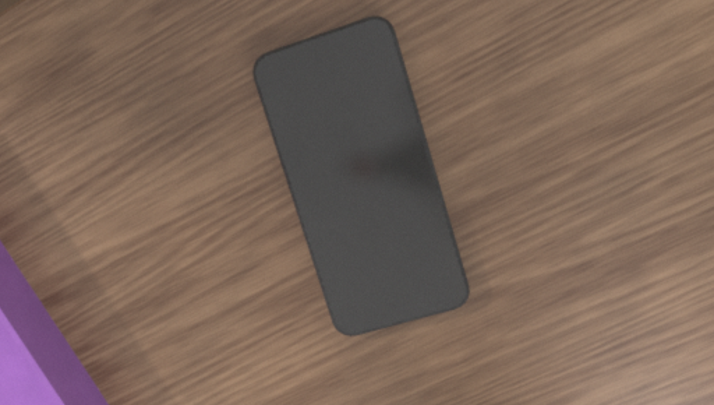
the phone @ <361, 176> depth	392 millimetres
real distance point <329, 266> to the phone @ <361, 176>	50 millimetres
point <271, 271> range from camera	411 millimetres
